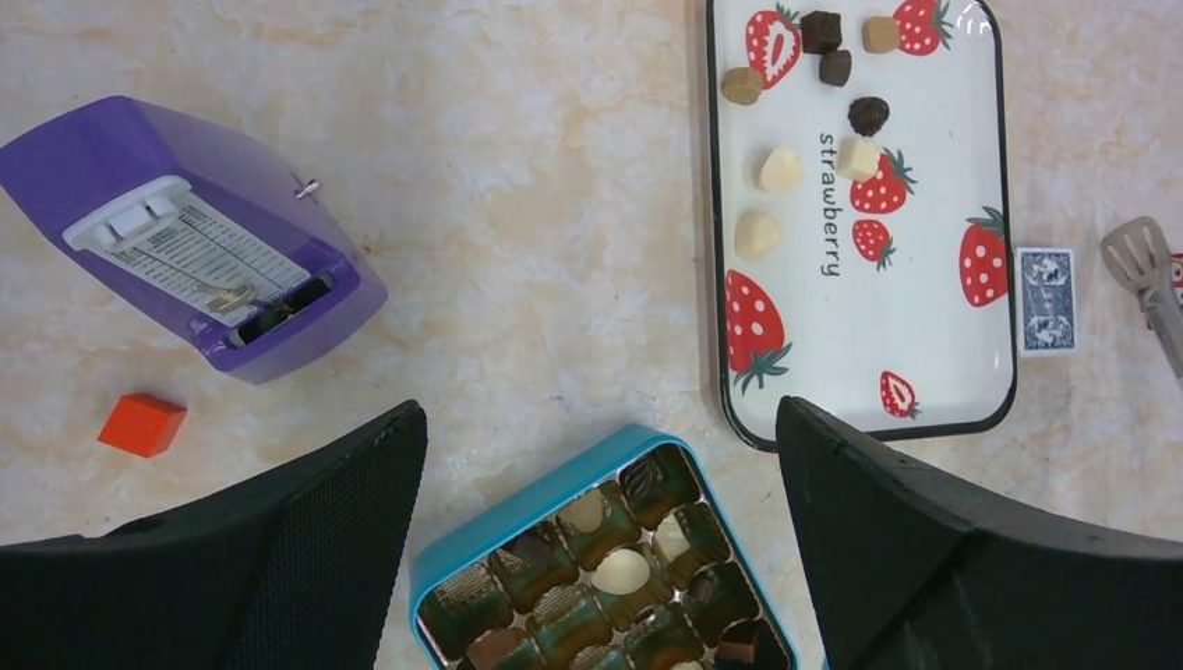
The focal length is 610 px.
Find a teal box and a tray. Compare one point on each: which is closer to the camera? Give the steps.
Teal box: at (511, 607), depth ≈ 35.8 cm
Tray: at (855, 331), depth ≈ 45.6 cm
Depths: 35.8 < 45.6
Closer to the camera: teal box
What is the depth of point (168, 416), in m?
0.310
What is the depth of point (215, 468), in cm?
33.6
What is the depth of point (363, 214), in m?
0.362
